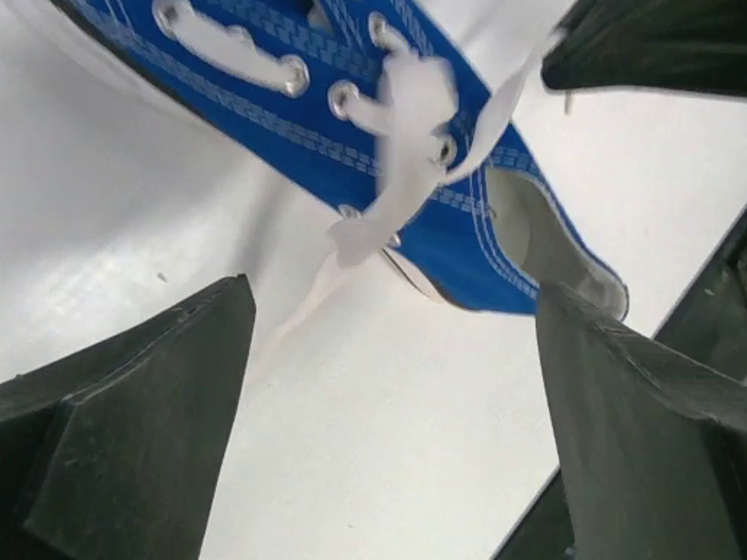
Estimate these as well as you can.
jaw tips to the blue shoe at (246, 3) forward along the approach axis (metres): 0.063
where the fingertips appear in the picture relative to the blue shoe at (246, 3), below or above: below
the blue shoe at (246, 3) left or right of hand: left
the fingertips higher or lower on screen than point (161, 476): higher
